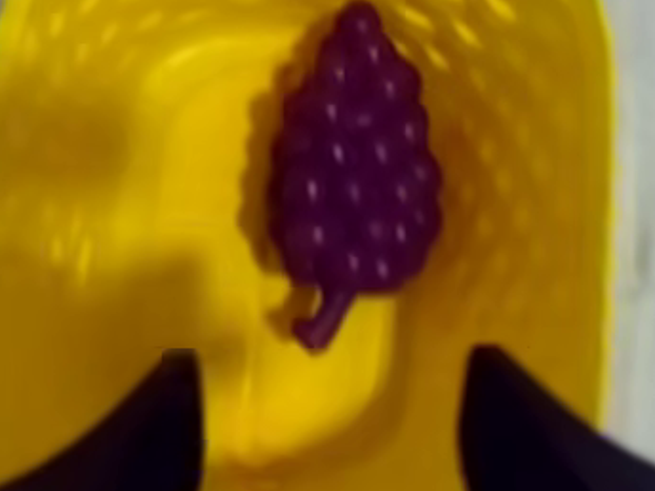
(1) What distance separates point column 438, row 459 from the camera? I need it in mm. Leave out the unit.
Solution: 297
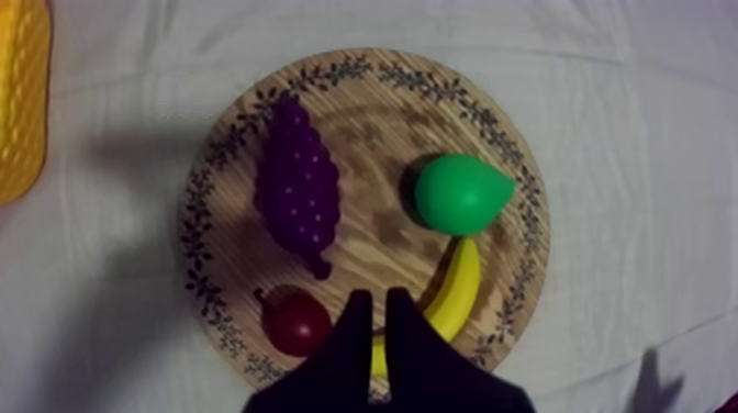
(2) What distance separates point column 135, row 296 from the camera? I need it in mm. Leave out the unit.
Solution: 319
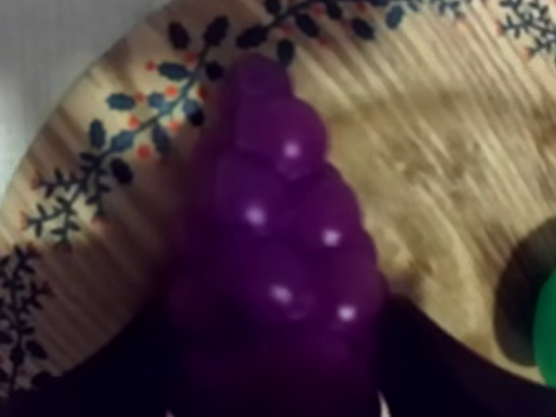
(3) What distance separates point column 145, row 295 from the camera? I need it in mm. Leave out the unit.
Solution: 142
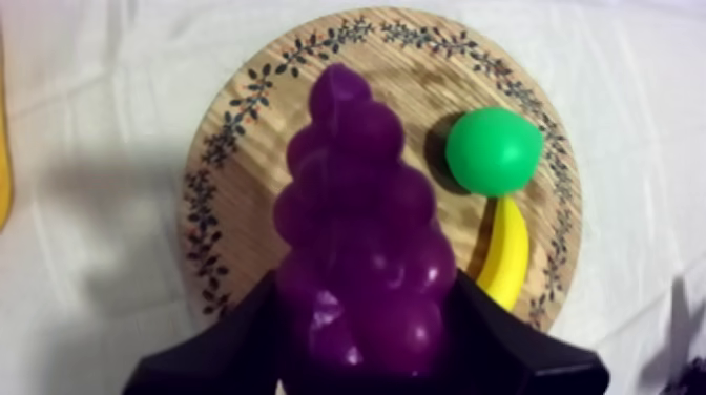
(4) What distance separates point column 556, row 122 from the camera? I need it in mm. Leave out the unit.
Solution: 322
